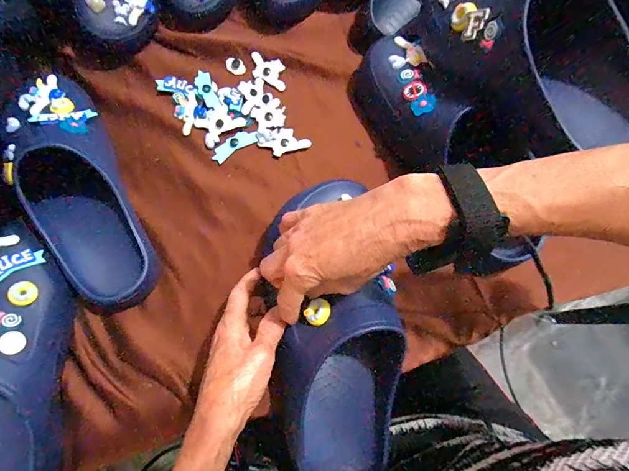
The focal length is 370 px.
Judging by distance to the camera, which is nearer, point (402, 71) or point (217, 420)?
point (217, 420)

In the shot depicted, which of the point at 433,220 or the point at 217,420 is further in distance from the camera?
the point at 217,420

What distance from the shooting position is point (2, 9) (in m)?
0.359

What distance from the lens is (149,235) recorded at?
0.417m

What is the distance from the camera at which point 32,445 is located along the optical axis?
30.5 cm

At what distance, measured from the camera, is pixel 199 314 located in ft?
1.306

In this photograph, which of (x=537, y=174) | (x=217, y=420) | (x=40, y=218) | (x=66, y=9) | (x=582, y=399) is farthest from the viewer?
(x=582, y=399)

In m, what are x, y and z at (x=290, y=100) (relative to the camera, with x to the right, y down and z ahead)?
(-0.035, -0.180, 0.486)

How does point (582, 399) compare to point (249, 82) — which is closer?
point (249, 82)

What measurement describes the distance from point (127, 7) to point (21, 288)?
1.165 feet

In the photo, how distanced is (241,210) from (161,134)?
14.7cm

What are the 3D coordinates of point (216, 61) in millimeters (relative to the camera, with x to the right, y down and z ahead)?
(-136, -239, 488)

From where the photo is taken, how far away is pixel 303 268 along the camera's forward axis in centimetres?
27.0

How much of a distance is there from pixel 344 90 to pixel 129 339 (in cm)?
40.9

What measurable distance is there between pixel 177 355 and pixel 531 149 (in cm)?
40.3

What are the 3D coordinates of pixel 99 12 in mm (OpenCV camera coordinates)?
(-262, -271, 420)

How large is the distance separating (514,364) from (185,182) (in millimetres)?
990

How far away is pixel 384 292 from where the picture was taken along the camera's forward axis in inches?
13.17

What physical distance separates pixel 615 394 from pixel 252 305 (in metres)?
1.074

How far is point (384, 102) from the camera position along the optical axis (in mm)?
453

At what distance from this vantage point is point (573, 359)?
3.366 feet

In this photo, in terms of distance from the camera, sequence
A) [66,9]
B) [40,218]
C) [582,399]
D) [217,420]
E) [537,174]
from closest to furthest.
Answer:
[537,174], [217,420], [40,218], [66,9], [582,399]

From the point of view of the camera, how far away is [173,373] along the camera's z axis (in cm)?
37.1
